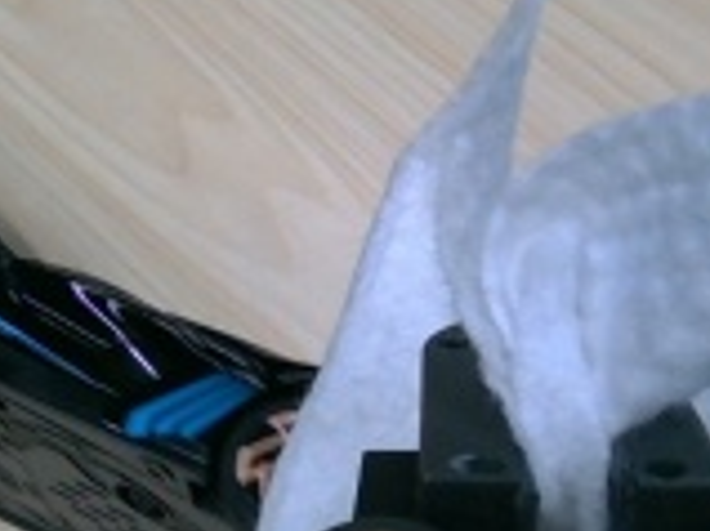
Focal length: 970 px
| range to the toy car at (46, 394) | 5.5 in |
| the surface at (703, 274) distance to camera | 3.3 in |
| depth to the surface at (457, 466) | 3.0 in |
